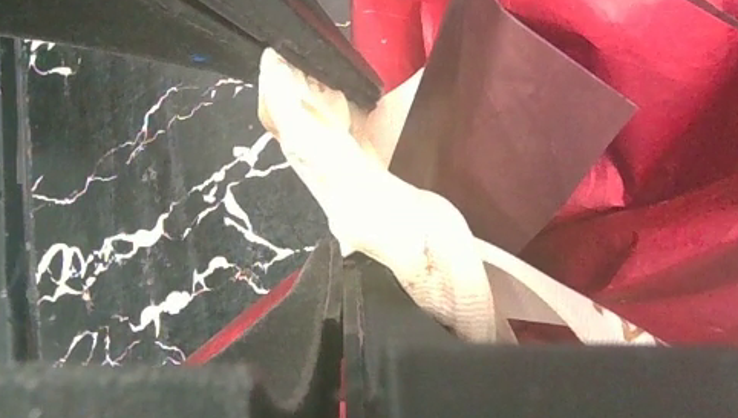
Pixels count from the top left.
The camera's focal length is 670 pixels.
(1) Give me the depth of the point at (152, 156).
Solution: 29.0cm
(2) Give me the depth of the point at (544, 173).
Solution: 11.0cm
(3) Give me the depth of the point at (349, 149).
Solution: 12.8cm
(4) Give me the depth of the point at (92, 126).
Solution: 31.6cm
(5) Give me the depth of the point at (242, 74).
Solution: 14.0cm
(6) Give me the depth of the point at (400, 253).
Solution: 10.8cm
